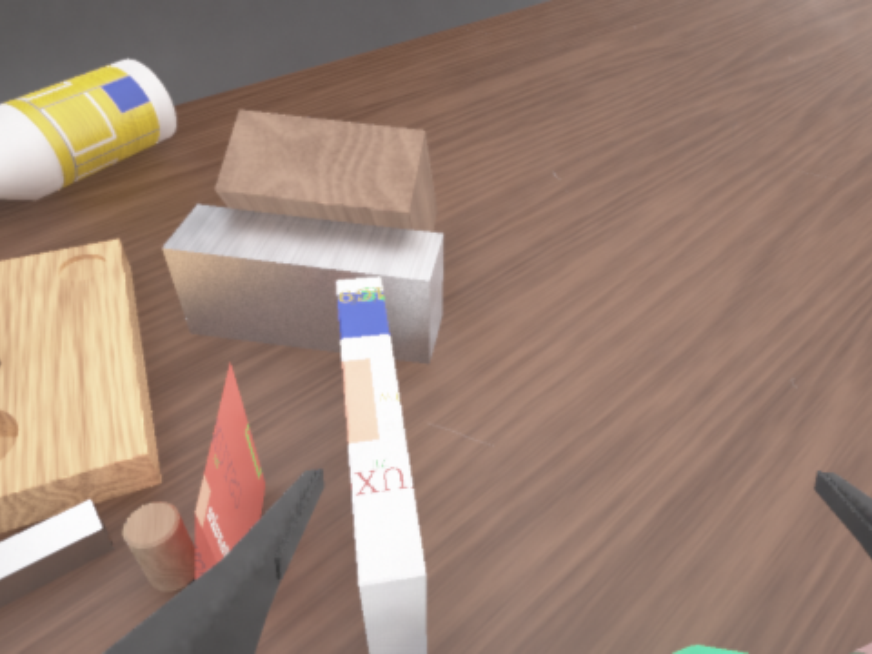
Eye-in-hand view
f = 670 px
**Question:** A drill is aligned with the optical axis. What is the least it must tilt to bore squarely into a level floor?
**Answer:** 47°

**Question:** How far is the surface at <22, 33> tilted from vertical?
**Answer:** 0°

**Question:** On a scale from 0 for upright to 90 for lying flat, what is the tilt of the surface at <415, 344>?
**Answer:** 0°

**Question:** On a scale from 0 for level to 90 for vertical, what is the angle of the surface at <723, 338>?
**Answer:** 0°

